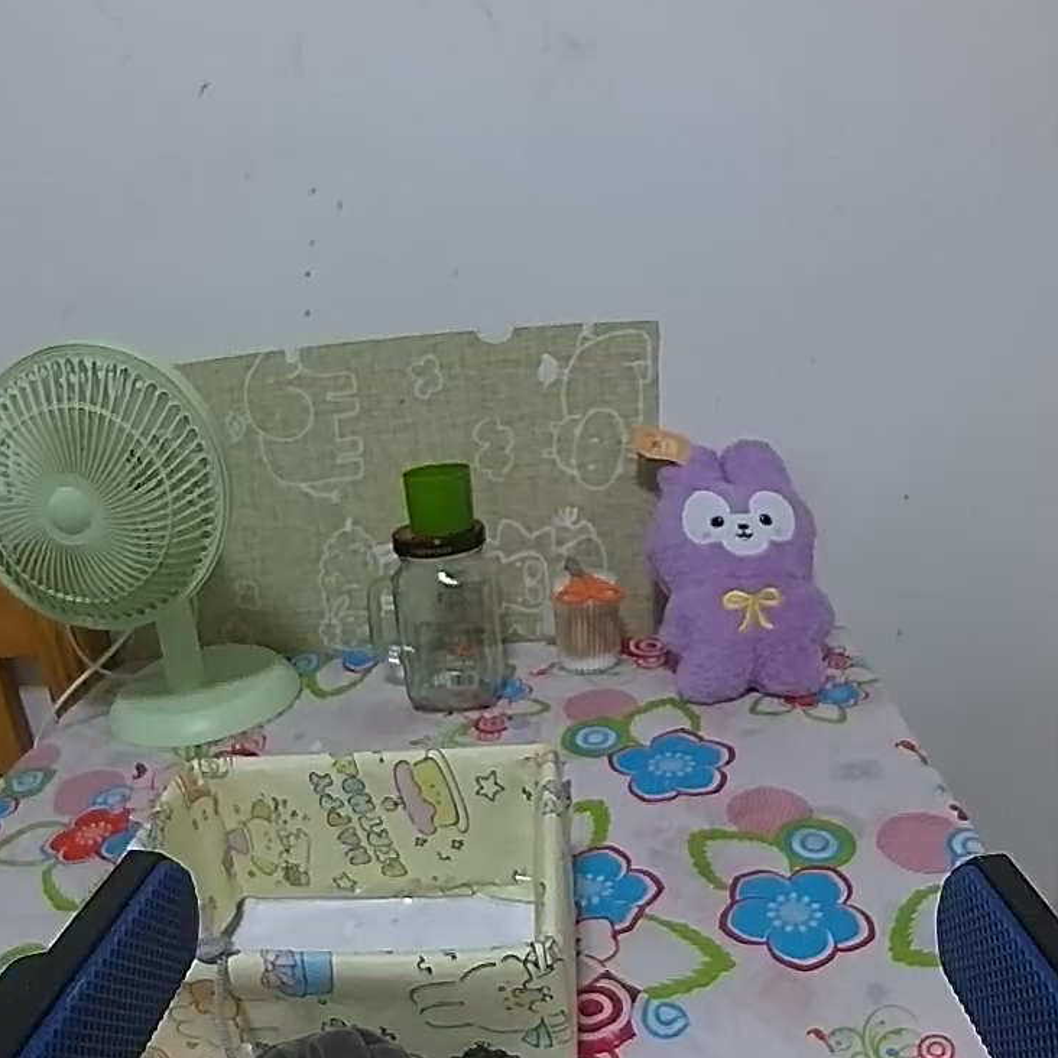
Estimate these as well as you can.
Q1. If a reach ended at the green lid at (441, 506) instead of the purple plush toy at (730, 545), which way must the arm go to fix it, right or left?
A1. Right

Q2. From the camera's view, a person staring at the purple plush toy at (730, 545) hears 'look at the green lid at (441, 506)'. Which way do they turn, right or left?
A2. Left

